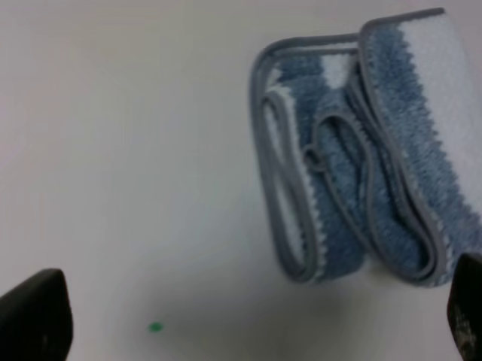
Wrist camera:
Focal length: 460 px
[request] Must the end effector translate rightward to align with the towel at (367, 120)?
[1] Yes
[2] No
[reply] [1] Yes
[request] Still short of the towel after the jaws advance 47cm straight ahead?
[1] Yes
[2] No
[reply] [2] No
